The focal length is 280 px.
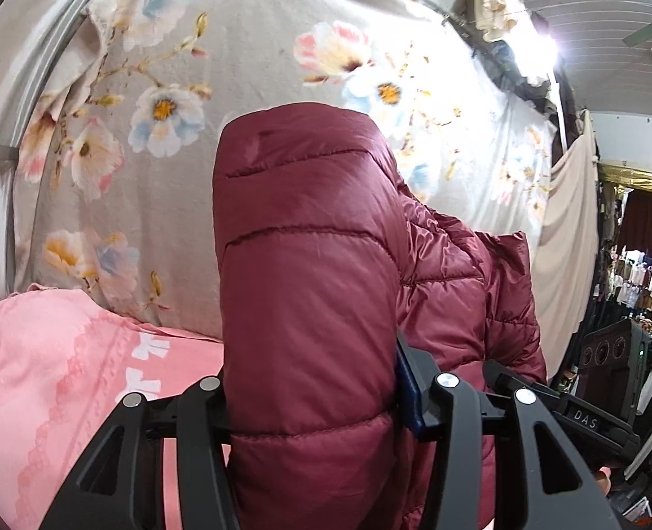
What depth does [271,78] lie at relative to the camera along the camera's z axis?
0.484 metres

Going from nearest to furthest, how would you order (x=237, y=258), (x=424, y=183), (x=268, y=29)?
(x=237, y=258) < (x=268, y=29) < (x=424, y=183)

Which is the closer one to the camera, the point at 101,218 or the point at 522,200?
the point at 101,218

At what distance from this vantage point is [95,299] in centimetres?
55.0

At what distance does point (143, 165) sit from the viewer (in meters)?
0.462

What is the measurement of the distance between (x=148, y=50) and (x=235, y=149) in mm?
578

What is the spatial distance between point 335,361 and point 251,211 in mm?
59

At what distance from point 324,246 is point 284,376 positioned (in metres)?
0.045

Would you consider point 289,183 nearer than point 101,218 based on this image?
Yes

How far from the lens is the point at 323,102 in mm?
546

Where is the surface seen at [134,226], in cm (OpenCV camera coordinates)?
(-42.7, -8.3, 50.7)

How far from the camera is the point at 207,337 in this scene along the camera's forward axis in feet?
2.360

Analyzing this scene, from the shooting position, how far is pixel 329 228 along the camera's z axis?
9.7 centimetres

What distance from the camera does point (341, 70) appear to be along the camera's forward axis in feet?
1.739

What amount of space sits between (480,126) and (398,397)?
1.035 metres

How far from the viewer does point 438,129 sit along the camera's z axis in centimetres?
72.4

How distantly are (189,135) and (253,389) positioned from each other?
0.565 metres

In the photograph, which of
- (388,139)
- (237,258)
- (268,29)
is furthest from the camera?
(388,139)

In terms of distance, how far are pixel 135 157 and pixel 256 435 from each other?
604mm

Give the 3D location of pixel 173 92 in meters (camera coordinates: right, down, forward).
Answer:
(-0.317, -0.352, 0.424)

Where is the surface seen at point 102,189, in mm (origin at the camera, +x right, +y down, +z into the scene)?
(-495, -162, 445)

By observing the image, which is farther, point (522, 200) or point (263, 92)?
point (522, 200)

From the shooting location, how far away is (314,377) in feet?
0.243
